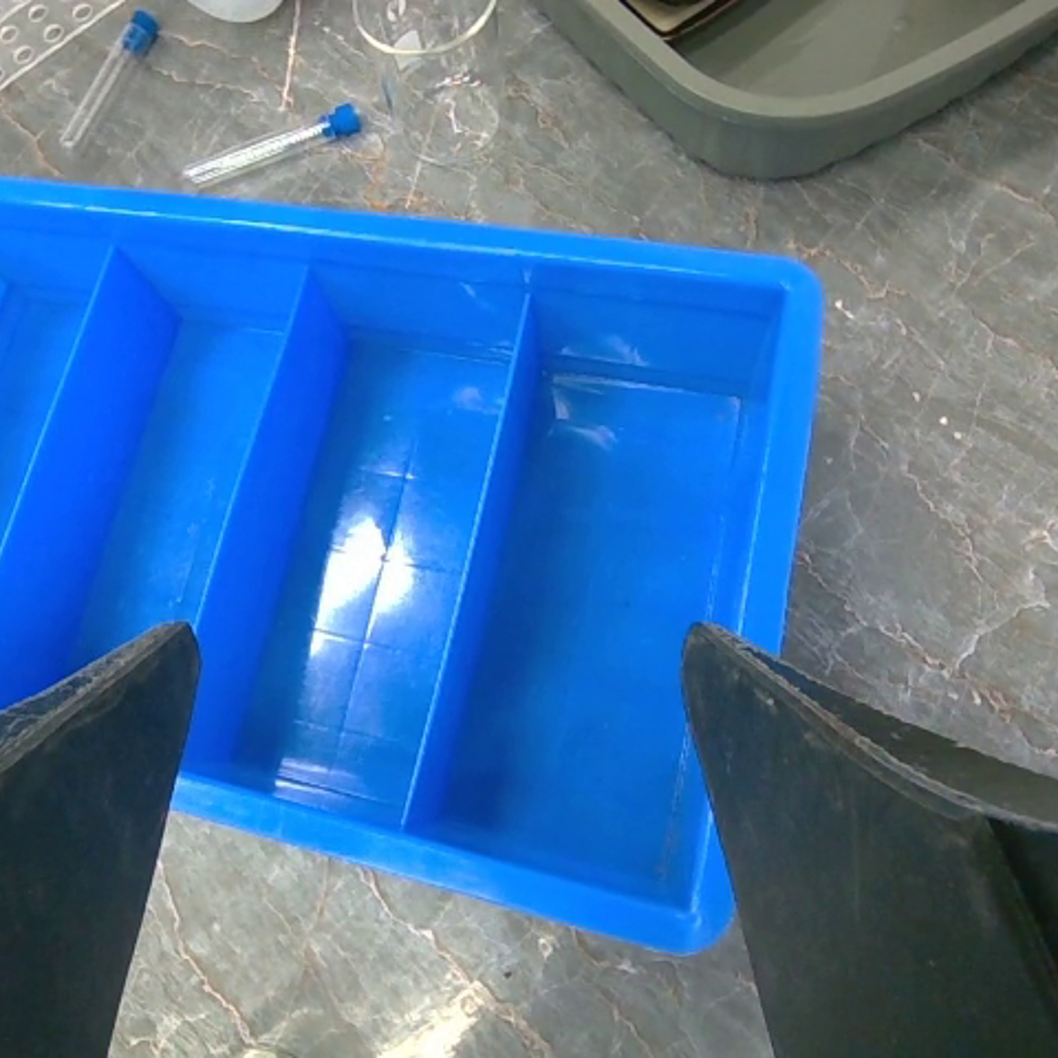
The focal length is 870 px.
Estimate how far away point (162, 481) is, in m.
0.364
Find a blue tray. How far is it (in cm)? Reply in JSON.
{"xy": [439, 472], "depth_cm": 34.4}
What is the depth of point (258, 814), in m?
0.238
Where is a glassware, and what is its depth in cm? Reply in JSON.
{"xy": [435, 45], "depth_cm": 41.1}
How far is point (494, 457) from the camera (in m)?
0.284
